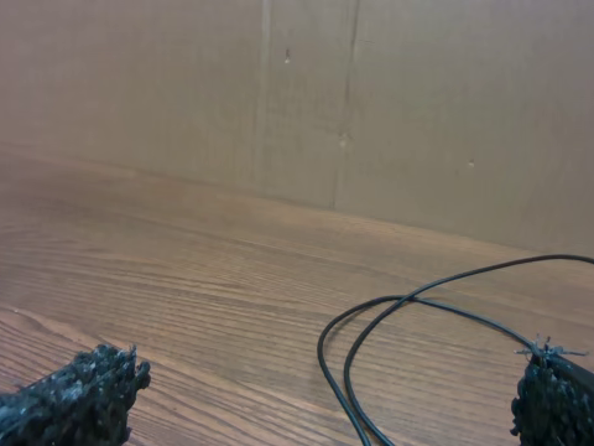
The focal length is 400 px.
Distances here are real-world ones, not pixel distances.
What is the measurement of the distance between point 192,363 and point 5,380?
5.36 inches

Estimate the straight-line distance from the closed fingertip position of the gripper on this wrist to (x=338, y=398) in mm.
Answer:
244

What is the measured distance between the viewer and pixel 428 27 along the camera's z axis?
52.2cm

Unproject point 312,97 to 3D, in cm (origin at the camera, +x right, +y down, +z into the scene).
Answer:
(2.5, -19.3, 61.5)

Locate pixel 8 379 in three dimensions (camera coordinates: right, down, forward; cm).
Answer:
(-22.1, 12.1, 32.8)

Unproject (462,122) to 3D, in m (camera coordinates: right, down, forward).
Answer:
(0.233, -0.142, 0.547)

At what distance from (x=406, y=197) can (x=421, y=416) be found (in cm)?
37.1

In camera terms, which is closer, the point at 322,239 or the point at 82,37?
the point at 322,239

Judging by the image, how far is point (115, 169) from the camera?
78.3 cm

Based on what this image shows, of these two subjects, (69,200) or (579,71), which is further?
(69,200)

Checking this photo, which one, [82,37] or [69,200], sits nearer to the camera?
[69,200]

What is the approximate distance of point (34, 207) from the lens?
2.004ft

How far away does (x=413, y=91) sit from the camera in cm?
55.7

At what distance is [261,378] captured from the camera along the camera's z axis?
0.34 metres

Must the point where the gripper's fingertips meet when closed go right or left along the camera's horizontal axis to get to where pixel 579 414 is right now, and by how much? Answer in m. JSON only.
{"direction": "right", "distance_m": 0.045}

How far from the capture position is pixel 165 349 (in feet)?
1.19

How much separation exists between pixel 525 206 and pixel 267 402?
1.501ft

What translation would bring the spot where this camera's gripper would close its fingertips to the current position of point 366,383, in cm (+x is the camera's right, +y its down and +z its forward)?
(5.1, 10.1, 24.1)

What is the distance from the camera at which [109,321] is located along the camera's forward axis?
0.39m

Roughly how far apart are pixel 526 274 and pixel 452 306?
15.1 cm

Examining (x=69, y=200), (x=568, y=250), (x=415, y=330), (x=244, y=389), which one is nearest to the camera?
(x=244, y=389)

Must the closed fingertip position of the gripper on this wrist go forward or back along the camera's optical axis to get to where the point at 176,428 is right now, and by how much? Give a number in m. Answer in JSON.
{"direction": "forward", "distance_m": 0.199}

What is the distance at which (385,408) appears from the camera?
0.31 m

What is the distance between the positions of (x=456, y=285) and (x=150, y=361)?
0.35m

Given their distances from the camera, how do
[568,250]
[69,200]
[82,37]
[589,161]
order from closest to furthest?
1. [589,161]
2. [568,250]
3. [69,200]
4. [82,37]

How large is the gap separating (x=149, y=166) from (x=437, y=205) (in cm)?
52.5

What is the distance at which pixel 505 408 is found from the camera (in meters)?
0.32
